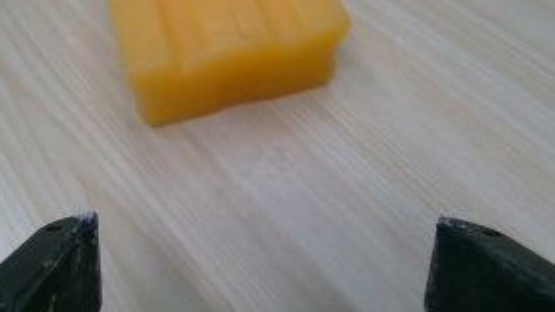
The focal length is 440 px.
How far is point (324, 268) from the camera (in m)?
0.134
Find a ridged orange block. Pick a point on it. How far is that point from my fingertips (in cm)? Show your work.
Where the fingertips would meet: at (255, 230), depth ≈ 11.2 cm
Ridged orange block: at (232, 29), depth ≈ 13.5 cm
Forward = object depth - fingertip depth = 13.5 - 11.2 = 2.3 cm
Right of the fingertips ≈ -0.5 cm
Down from the fingertips ≈ -6.1 cm
Straight-line distance = √(forward² + right² + down²) = √(2.3² + (-0.5)² + (-6.1)²) = 6.5 cm
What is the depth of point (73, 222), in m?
0.088
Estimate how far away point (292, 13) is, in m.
0.138
